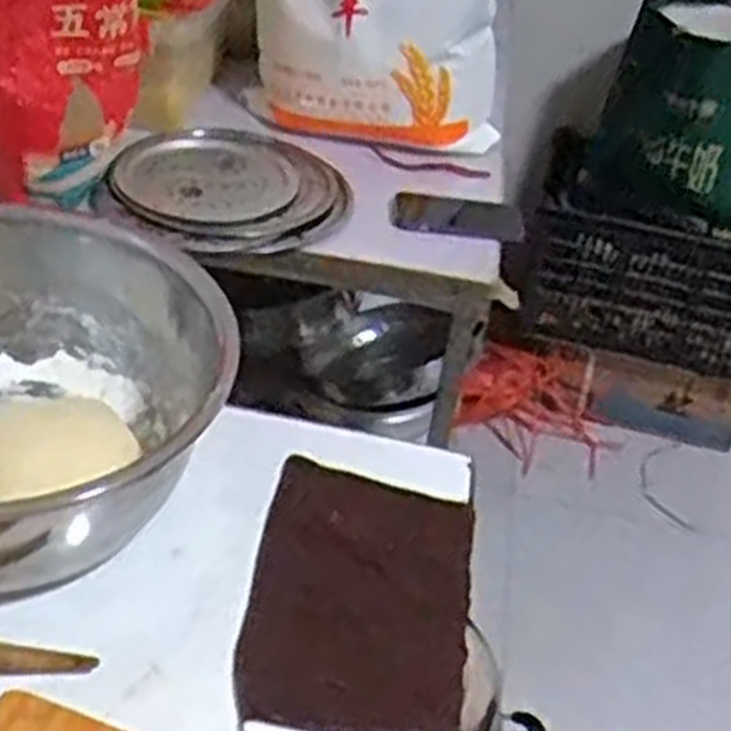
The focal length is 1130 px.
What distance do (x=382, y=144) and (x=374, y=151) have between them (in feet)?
0.09

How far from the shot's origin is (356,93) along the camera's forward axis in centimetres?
142.8

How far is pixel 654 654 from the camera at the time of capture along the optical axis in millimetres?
1938

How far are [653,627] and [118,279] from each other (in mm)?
1287

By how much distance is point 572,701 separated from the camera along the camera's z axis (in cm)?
182.2

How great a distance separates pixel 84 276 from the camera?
104.9 cm

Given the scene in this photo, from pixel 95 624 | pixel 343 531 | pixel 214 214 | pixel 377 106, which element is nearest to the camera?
pixel 95 624

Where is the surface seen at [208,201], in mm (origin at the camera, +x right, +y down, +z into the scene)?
(-183, -191, 1292)

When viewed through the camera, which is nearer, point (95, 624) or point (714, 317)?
point (95, 624)

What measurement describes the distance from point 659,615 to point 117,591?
1.32 metres

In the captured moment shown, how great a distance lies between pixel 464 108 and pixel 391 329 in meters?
0.37

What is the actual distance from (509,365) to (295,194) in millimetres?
975

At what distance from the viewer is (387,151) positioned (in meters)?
1.47

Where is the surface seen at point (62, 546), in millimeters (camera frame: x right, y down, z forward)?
(-228, 137, 845)

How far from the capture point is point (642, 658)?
1.93 m

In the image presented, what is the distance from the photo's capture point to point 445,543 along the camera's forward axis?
997 mm

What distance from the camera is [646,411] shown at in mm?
2264

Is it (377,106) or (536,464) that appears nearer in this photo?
(377,106)

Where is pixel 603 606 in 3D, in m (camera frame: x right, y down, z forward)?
(0.401, 0.407, 1.990)

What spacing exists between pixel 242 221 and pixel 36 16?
12.62 inches

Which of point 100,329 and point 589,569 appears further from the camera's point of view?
point 589,569

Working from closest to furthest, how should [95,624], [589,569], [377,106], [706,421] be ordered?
[95,624]
[377,106]
[589,569]
[706,421]

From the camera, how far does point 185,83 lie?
147.2 cm
